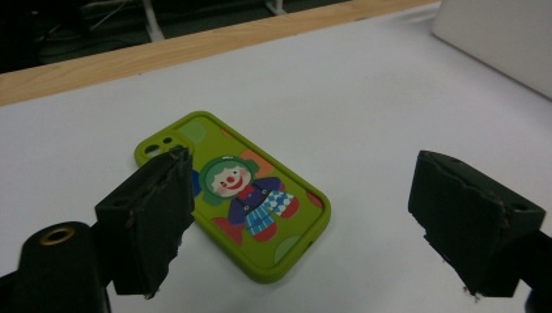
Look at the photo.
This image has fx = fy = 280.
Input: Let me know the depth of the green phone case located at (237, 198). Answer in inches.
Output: Around 8.0 inches.
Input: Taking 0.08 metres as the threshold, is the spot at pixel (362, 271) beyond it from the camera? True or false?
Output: true
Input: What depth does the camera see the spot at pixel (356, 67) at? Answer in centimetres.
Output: Somewhere near 33.4 centimetres.
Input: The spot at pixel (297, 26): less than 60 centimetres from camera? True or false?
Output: true
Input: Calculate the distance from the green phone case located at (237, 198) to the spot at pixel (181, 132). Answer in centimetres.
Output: They're about 8.1 centimetres apart.
